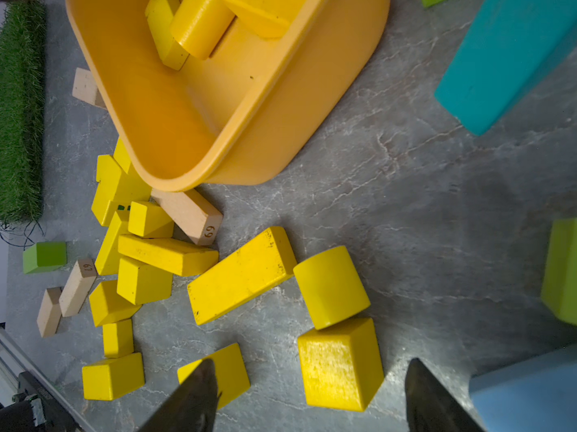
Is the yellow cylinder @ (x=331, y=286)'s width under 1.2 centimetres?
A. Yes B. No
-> B.
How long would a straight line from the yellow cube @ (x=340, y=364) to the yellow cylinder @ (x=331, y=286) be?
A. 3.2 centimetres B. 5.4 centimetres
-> A.
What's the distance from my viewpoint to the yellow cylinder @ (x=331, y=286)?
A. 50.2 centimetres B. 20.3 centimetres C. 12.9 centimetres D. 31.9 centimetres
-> C.
